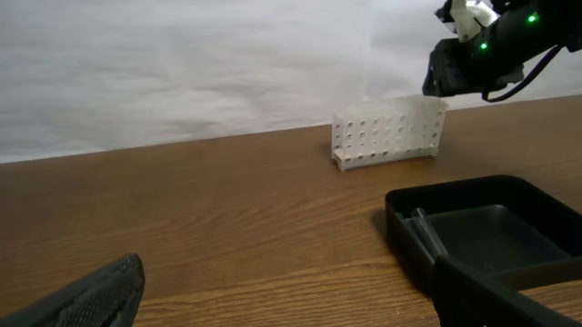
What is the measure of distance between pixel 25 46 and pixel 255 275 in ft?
1.788

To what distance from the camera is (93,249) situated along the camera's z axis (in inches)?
14.11

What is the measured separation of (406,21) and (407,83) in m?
0.127

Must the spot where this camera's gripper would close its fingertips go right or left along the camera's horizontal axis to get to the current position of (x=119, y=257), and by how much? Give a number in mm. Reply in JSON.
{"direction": "left", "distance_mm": 195}

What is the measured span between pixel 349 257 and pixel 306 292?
0.066 metres

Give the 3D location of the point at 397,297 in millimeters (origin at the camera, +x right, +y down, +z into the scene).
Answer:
(108, 127, 279)

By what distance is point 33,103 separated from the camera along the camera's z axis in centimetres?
53.6

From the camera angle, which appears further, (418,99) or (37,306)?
(418,99)

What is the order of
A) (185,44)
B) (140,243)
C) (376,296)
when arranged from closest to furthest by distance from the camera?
(376,296) < (140,243) < (185,44)

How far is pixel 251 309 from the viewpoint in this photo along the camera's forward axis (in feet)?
0.911

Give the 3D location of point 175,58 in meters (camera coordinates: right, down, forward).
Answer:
(-0.199, -0.195, 0.540)

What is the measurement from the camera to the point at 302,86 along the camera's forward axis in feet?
1.988

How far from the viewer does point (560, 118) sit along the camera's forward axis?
61.7cm

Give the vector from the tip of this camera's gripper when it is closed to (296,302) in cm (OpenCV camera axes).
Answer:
(1.2, 9.7, 18.4)

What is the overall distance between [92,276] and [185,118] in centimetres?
55.4

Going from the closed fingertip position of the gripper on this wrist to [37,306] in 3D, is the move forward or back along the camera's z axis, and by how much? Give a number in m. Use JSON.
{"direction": "back", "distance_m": 0.031}

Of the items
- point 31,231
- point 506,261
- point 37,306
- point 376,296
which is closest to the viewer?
point 37,306

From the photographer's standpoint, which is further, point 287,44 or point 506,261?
point 287,44

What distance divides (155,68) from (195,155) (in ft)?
0.577

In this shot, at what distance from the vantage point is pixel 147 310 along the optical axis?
0.283 meters

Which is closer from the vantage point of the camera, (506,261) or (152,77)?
(506,261)

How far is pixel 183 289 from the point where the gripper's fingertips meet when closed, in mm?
248

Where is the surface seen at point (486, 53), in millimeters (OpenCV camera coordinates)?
(228, -126, 330)

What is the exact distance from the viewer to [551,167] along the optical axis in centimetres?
45.6

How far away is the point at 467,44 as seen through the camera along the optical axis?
0.361 meters

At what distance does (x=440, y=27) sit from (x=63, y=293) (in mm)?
708

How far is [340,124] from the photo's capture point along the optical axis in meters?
0.460
